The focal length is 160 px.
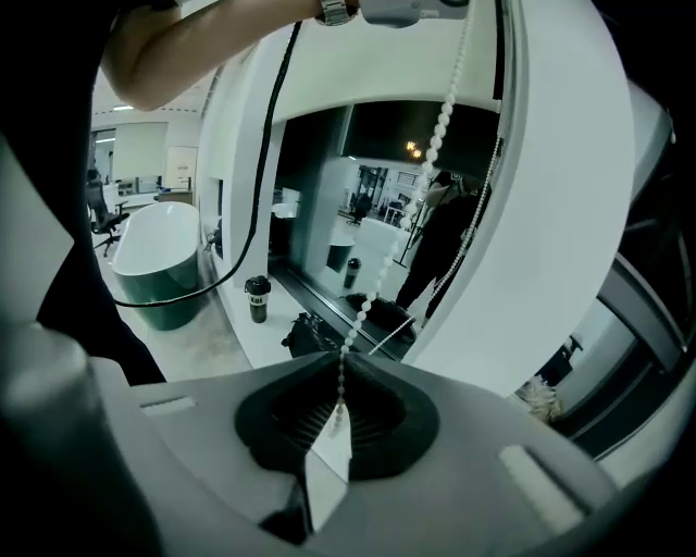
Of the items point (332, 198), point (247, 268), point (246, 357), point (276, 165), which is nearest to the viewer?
point (246, 357)

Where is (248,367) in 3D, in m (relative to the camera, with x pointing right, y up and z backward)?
(-0.317, -0.301, -0.443)

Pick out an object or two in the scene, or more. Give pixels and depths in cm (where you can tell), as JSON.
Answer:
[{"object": "chain", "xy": [440, 121]}, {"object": "dark cup", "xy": [259, 298], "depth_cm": 53.9}]

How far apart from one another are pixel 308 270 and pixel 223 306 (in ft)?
1.794

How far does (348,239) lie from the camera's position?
1743 millimetres

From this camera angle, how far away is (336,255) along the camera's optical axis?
159.8cm

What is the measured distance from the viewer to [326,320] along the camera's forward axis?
664 mm

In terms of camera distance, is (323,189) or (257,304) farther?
(323,189)

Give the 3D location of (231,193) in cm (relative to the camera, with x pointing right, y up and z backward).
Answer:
(-45.2, 31.7, -52.8)

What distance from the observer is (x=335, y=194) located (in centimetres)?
91.7

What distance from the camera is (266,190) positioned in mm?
625

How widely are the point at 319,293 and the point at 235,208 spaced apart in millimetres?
540

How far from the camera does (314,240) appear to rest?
38.76 inches

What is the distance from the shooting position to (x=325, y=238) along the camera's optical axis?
41.16 inches

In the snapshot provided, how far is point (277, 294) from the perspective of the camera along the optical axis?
779 millimetres

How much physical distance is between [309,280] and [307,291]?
9.8 cm

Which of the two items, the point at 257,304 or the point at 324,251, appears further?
the point at 324,251

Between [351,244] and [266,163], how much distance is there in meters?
1.191
